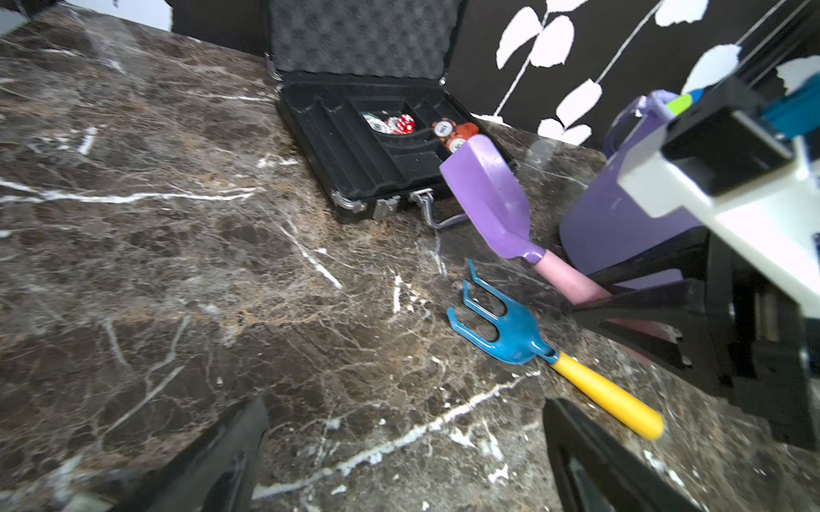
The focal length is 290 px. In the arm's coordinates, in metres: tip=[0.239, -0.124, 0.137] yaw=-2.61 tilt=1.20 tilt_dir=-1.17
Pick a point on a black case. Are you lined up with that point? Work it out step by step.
Black case: pixel (338, 146)
Where the gripper would land if lowered straight down: (342, 460)
Error right in the picture ~ -0.047 m
Error up in the picture ~ 0.282 m
Picture right, in the arm's axes = (cos(yaw), sin(yaw)) = (cos(-2.61), sin(-2.61)) = (-0.862, -0.507)
Picture up, in the arm's axes = (-sin(yaw), cos(yaw)) = (0.507, -0.862)
Move = error right * picture right + error up * picture up = -0.047 * (-0.862, -0.507) + 0.282 * (0.507, -0.862) = (0.183, -0.219) m
Goal = tip + move = (0.239, -0.124) + (0.183, -0.219) = (0.422, -0.343) m
Length of the move = sqrt(0.183**2 + (-0.219)**2) = 0.285 m
Lined up (within 0.02 m)? 0.285 >= 0.02, so no
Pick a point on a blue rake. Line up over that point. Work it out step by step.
Blue rake: pixel (506, 330)
Where the gripper would land if lowered straight down: (342, 460)
Error right in the picture ~ 0.144 m
Error up in the picture ~ 0.100 m
Picture right, in the arm's axes = (cos(yaw), sin(yaw)) = (cos(-2.61), sin(-2.61)) = (-0.862, -0.507)
Picture up, in the arm's axes = (-sin(yaw), cos(yaw)) = (0.507, -0.862)
Move = error right * picture right + error up * picture up = 0.144 * (-0.862, -0.507) + 0.100 * (0.507, -0.862) = (-0.073, -0.159) m
Goal = tip + move = (0.239, -0.124) + (-0.073, -0.159) = (0.166, -0.283) m
Length of the move = sqrt((-0.073)**2 + (-0.159)**2) = 0.175 m
Lined up to begin with (within 0.02 m)? 0.175 >= 0.02, so no
